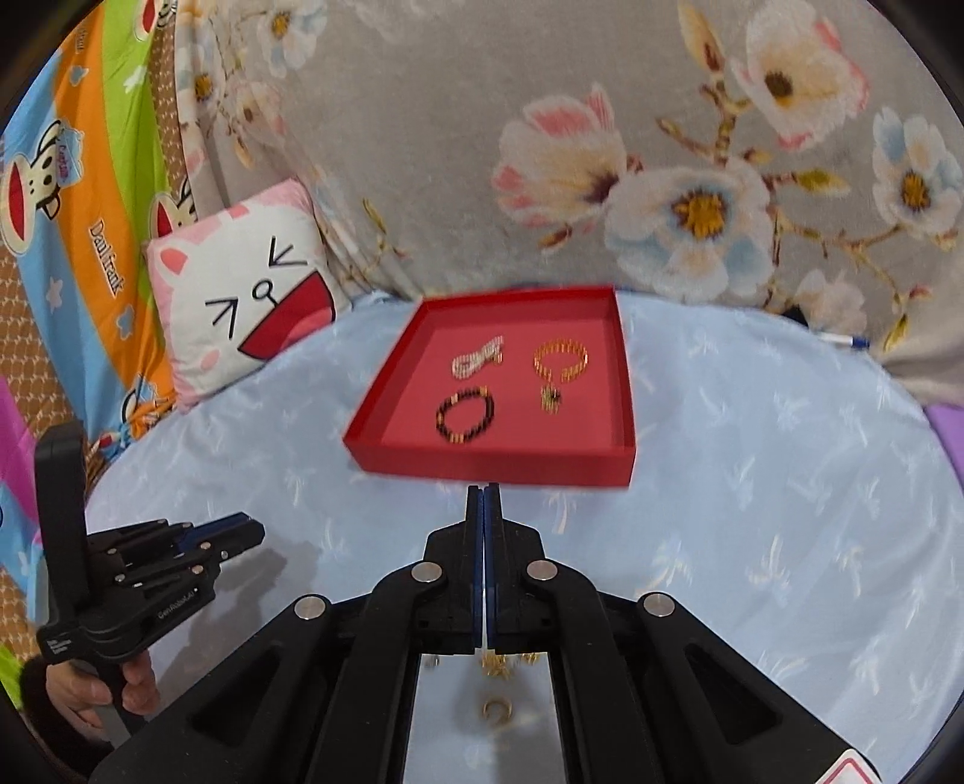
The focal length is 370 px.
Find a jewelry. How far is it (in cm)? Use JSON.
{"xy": [483, 393], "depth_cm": 38.2}
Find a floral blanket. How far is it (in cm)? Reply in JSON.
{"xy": [450, 102], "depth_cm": 34.7}
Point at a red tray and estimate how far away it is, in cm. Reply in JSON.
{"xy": [453, 330], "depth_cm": 48.3}
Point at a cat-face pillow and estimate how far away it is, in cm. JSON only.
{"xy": [239, 281], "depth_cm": 49.2}
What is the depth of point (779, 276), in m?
0.342
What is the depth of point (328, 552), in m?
0.273
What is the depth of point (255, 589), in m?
0.245
